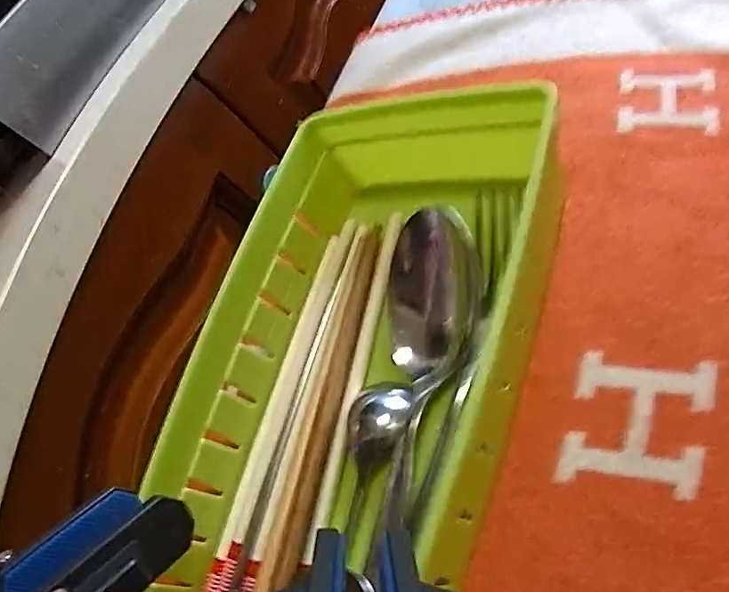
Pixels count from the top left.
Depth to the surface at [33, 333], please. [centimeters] Roughly 24.2 cm.
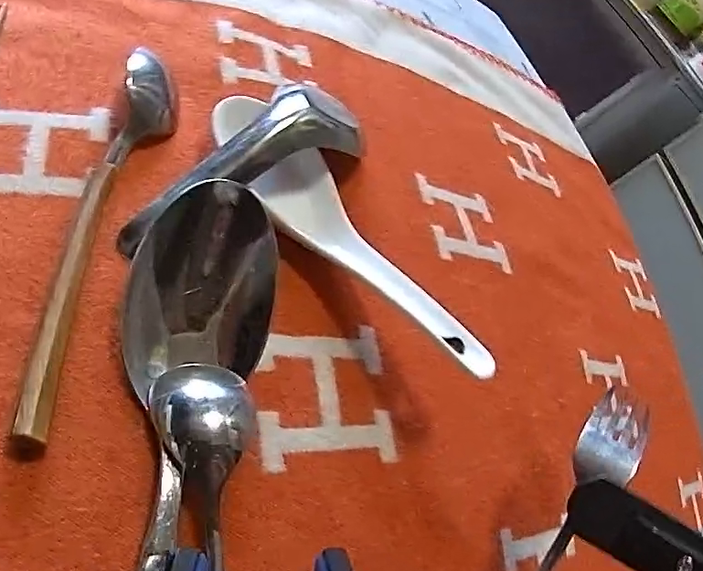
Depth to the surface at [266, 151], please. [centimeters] Roughly 16.9 cm.
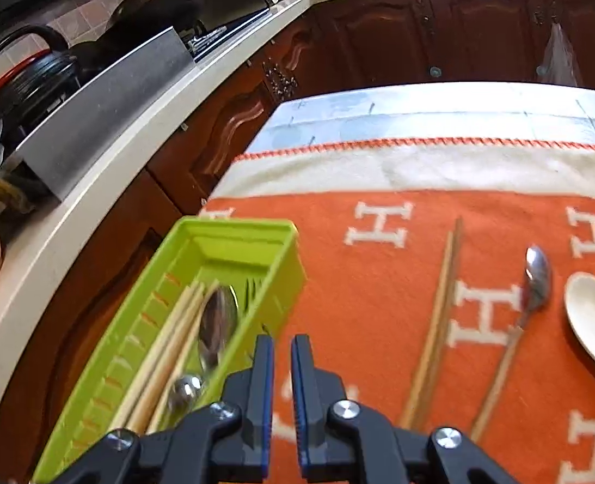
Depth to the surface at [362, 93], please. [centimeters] Roughly 41.6 cm.
